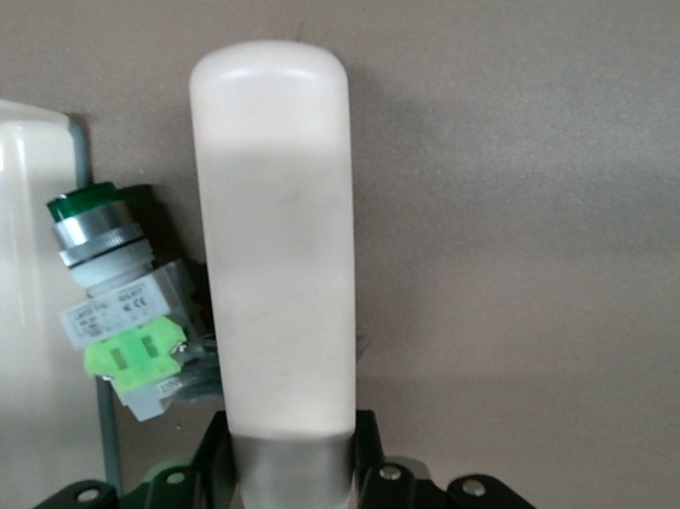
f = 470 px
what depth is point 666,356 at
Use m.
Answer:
About 0.179 meters from the camera.
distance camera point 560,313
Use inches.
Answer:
It's about 6.9 inches away.
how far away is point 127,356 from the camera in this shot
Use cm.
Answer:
15.0 centimeters or so.
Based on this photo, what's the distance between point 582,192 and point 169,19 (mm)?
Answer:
They're about 157 millimeters apart.
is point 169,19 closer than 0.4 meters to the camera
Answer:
Yes.
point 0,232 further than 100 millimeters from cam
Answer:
Yes.
